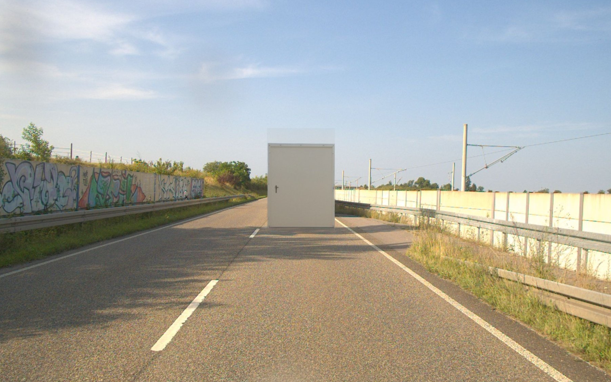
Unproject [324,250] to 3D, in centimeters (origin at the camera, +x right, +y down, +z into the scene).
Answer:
(47, 139, 1338)

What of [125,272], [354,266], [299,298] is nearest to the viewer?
[299,298]

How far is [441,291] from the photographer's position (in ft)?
26.6

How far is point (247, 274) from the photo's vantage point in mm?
9569

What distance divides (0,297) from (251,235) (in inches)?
398

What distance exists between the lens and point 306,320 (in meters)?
6.39

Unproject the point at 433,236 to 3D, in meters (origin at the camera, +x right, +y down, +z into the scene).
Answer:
(2.90, 0.99, 12.52)

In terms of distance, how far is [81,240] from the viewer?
540 inches

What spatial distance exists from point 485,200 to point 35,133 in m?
24.6

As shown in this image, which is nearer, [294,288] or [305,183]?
[294,288]

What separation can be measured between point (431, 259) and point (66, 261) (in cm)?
727

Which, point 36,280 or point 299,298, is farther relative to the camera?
point 36,280

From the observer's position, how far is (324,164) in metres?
30.3

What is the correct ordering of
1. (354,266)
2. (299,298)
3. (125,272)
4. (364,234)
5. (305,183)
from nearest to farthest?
(299,298), (125,272), (354,266), (364,234), (305,183)

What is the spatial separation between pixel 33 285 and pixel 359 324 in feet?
17.1

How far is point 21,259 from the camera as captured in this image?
34.8 ft

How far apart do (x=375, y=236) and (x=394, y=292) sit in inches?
364

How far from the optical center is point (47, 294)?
7.61 meters

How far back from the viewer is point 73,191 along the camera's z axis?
2083 centimetres

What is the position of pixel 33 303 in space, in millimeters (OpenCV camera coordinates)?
(-3566, 1401, 7187)

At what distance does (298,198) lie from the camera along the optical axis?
33792mm

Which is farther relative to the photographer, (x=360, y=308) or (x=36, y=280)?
(x=36, y=280)

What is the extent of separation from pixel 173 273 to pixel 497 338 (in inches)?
232
